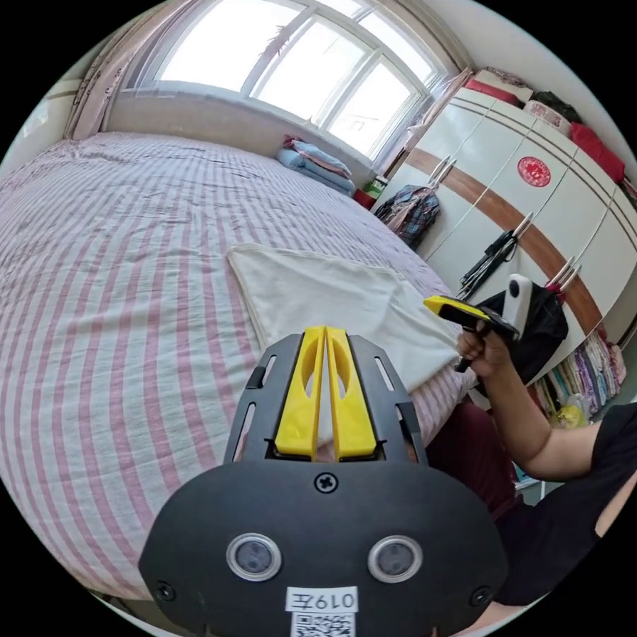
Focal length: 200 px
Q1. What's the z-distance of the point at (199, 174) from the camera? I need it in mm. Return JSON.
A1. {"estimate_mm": 696}

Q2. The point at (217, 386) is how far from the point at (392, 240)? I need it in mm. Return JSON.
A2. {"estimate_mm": 1532}

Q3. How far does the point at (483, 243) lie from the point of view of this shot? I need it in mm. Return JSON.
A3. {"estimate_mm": 1769}

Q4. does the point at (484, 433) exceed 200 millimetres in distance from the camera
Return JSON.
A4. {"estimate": true}

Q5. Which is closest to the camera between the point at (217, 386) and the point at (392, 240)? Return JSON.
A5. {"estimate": "point at (217, 386)"}

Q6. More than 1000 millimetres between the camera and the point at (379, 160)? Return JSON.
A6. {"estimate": true}

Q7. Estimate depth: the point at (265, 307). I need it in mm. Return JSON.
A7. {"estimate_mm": 348}

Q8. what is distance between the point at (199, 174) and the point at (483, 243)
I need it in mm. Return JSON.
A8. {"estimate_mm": 2696}

